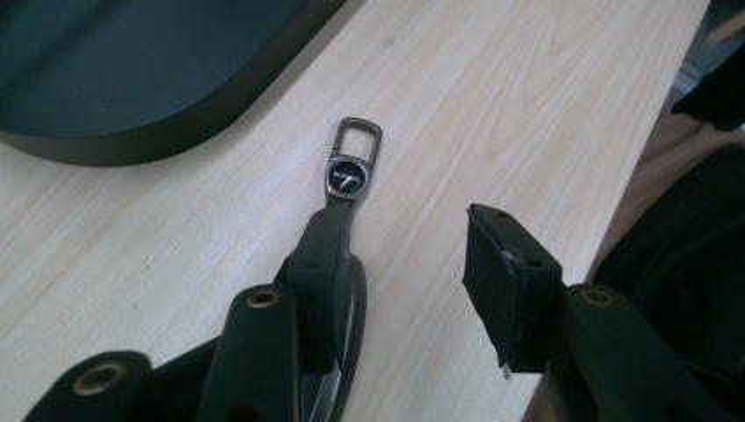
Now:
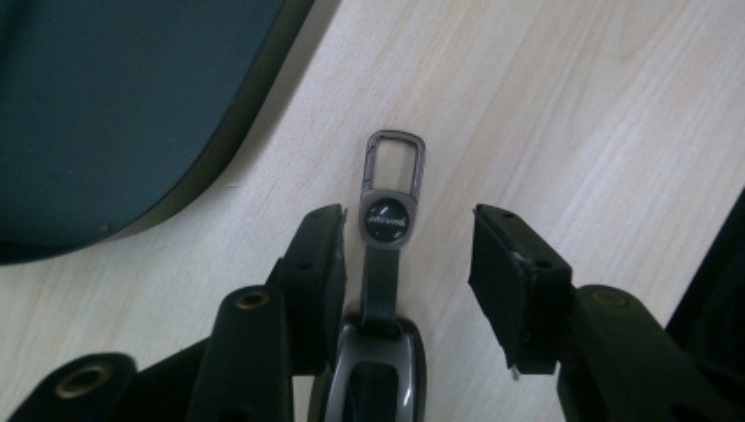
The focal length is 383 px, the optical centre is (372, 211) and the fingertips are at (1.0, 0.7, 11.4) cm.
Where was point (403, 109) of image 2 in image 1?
[368, 110]
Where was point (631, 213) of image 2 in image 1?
[538, 210]
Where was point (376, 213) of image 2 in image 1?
[340, 171]
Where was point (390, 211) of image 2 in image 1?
[351, 171]
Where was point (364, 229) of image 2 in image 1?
[328, 181]
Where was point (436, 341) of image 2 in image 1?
[379, 293]
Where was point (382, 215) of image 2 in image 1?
[344, 172]
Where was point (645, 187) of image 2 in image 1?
[548, 191]
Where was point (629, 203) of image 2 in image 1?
[536, 202]
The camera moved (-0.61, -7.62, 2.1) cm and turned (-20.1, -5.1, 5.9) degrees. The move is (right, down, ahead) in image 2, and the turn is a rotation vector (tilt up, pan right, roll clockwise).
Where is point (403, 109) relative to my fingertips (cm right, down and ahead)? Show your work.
In image 1: (368, 110)
Lens distortion: small
With the camera's turn undone = (368, 110) rotated by (20.1, 5.1, -5.9) degrees = (385, -57)
Shift in y = -57 - 109 = -166 px
Pixels from centre = -57 - 211 = -268 px
Depth = (focal length * move down - pixels from centre * move ahead) / shift = (383 * (-7.62) - (-268) * 2.1) / (-166) = (-2918.46 - (-562.8)) / (-166) = -2355.66 / (-166) = 14.2 cm
Right of the camera = (x - centre x) * depth / focal length = (403 - 372) * 14.2 / 383 = 1.1 cm
Down from the camera = (y - centre y) * depth / focal length = (109 - 211) * 14.2 / 383 = -3.8 cm
From the fingertips = (right, down, depth) - fingertips = (1.1, -3.8, 14.2) - (1.0, 0.7, 11.4) = (0.1, -4.5, 2.8) cm
Would the fingertips close on that exact spot? no
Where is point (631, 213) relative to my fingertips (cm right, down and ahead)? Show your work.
In image 1: (538, 210)
Lens distortion: small
With the camera's turn undone = (538, 210) rotated by (20.1, 5.1, -5.9) degrees = (587, 45)
Shift in y = 45 - 213 = -168 px
Pixels from centre = 45 - 211 = -166 px
Depth = (focal length * move down - pixels from centre * move ahead) / shift = (383 * (-7.62) - (-166) * 2.1) / (-168) = (-2918.46 - (-348.6)) / (-168) = -2569.86 / (-168) = 15.3 cm
Right of the camera ≈ 10.5 cm
Down from the camera ≈ 0.1 cm
From the fingertips = (right, down, depth) - fingertips = (10.5, 0.1, 15.3) - (1.0, 0.7, 11.4) = (9.5, -0.6, 3.9) cm
Would the fingertips close on that exact spot? no
